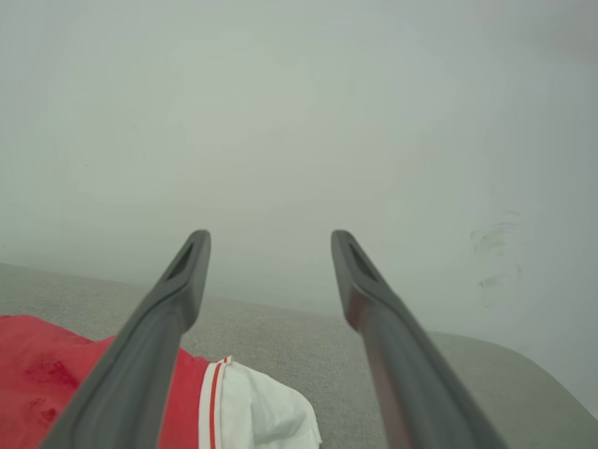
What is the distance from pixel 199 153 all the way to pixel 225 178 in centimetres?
7.4

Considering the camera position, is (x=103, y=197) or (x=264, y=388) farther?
(x=103, y=197)

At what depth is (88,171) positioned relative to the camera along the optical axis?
0.61 meters

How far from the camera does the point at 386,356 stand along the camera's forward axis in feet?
0.22

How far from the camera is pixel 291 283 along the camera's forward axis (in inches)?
25.94

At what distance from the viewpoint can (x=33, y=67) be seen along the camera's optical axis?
0.55 meters

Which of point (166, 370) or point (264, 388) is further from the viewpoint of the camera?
point (264, 388)

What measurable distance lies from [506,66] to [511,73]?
15 millimetres

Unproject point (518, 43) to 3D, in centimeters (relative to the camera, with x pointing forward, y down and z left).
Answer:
(51.5, -29.7, -36.0)

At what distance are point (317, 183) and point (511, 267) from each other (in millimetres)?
415

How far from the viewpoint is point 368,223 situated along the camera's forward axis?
615 mm

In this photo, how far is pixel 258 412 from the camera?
246 millimetres

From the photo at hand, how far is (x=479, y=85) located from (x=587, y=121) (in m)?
0.20

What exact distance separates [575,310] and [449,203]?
357 mm

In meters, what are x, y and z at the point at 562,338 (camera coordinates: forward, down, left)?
(0.669, 0.238, -0.550)

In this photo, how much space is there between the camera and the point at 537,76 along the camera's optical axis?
20.82 inches

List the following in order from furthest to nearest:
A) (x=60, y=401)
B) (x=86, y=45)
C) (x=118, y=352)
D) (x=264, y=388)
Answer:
(x=86, y=45) > (x=264, y=388) > (x=60, y=401) > (x=118, y=352)

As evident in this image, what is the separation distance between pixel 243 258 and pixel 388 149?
14.22 inches

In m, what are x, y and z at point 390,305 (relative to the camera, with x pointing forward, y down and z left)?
(0.077, 0.020, -0.022)

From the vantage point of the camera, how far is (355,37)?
0.52 metres

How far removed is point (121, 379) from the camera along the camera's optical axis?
5.8 cm

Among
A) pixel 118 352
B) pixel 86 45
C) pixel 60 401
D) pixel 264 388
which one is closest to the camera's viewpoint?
pixel 118 352
